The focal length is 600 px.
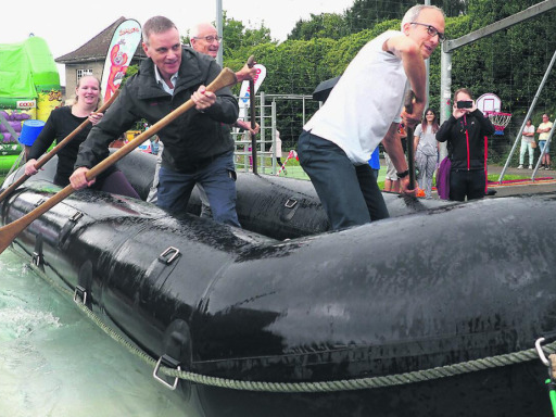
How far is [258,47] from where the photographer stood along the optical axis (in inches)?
1280

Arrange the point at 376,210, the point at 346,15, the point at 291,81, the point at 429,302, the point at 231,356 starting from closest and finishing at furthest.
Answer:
the point at 429,302 → the point at 231,356 → the point at 376,210 → the point at 291,81 → the point at 346,15

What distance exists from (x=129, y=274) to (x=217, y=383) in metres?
0.88

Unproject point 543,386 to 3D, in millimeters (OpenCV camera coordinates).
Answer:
(718, 480, 1622)

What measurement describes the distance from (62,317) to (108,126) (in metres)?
1.42

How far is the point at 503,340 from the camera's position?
164 cm

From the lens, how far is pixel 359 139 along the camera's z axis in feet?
8.86

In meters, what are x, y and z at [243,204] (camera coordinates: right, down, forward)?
(-0.25, -0.03, 4.43)

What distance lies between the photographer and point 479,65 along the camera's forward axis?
18107 mm

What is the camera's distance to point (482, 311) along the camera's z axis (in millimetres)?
1665

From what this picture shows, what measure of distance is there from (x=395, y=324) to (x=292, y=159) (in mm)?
17285

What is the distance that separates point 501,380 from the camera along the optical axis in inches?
64.5

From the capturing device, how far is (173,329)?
2.30 m

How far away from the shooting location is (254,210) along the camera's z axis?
169 inches

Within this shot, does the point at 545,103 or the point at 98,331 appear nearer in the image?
the point at 98,331

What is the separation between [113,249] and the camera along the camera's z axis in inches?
117

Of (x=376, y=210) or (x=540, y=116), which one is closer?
(x=376, y=210)

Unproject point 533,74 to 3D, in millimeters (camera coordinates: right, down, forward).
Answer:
(7668, -4021, 17987)

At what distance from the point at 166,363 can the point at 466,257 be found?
120 centimetres

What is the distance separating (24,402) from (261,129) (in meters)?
10.5

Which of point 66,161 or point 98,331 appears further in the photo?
point 66,161

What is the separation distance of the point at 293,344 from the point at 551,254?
0.80m

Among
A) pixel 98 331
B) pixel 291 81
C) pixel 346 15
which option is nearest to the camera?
pixel 98 331
